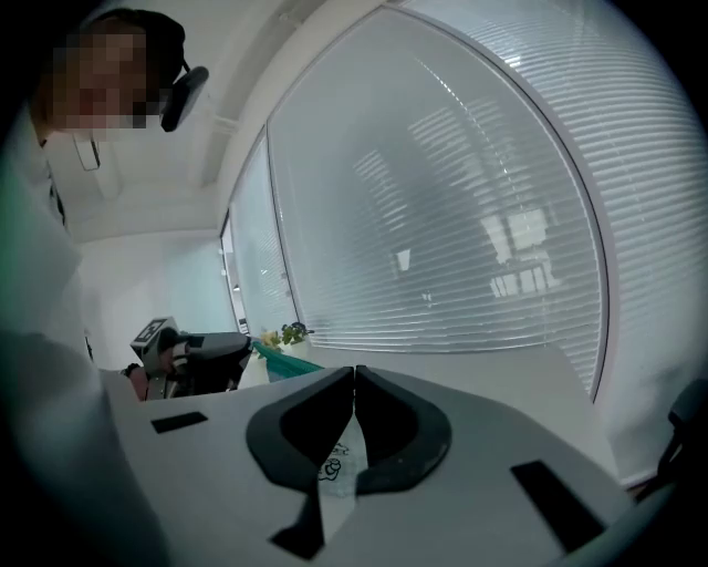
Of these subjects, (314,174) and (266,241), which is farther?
(266,241)

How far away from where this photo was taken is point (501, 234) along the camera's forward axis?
0.287 m

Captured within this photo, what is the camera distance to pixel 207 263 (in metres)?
2.001

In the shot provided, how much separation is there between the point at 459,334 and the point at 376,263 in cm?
31.0

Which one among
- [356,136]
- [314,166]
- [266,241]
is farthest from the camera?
[266,241]

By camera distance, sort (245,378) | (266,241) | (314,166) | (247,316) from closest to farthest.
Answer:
(245,378)
(314,166)
(266,241)
(247,316)

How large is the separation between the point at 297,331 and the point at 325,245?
0.358 metres

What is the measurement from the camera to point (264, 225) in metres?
0.974

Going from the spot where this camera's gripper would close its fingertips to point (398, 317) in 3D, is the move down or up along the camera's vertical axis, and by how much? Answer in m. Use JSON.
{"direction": "down", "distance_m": 0.048}

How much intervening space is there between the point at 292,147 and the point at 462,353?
3.743 feet

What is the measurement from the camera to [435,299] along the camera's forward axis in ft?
1.343

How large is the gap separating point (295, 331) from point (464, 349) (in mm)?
568

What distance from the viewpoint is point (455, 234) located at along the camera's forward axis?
354 millimetres

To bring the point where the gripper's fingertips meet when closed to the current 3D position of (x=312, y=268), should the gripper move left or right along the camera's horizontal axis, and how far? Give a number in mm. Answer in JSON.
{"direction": "left", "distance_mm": 179}

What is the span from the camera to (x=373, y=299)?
53.8cm

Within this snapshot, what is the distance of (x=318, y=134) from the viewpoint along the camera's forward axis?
0.585 m

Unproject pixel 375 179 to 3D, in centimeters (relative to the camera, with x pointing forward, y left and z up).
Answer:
(46.3, -6.4, 31.8)

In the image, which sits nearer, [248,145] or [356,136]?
[356,136]

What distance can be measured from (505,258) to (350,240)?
44.9 cm

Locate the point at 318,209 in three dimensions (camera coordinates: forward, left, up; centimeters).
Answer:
(64.5, 15.0, 30.3)

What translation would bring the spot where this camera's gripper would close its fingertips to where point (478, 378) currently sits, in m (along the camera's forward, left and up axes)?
(0.167, -0.265, -0.144)

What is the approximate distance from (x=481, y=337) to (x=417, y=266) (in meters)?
0.244

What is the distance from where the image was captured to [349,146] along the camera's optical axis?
499 millimetres

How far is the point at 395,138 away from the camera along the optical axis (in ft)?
1.294

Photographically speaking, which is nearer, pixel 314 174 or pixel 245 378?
pixel 245 378

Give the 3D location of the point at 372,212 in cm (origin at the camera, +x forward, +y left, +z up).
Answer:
(48.9, -5.4, 22.1)

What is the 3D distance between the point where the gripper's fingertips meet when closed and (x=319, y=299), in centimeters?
63.3
